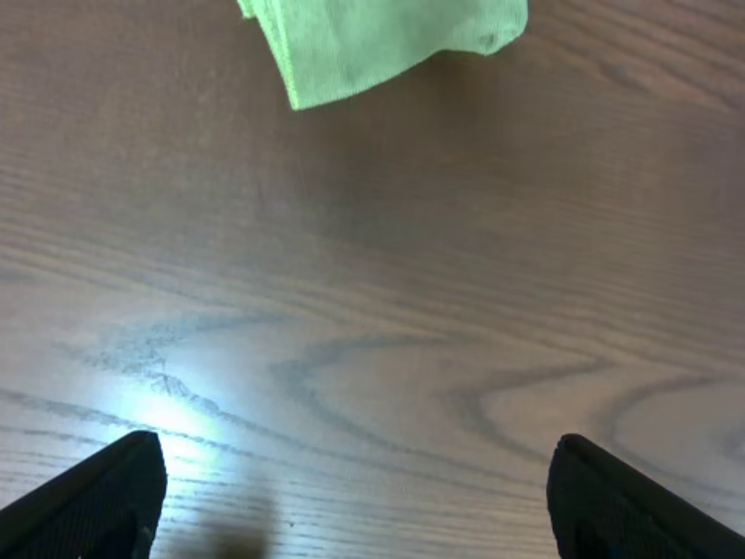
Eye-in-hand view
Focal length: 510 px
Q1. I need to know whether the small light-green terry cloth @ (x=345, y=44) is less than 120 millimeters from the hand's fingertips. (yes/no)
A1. No

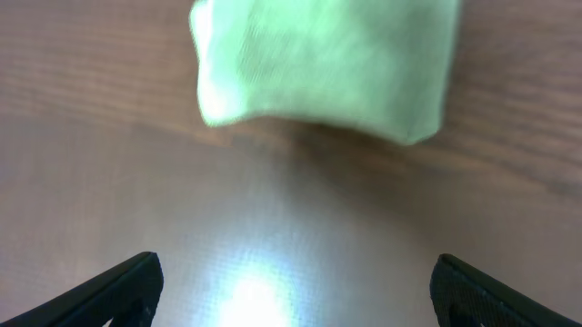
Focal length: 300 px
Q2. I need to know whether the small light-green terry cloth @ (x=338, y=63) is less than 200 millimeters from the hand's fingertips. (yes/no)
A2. Yes

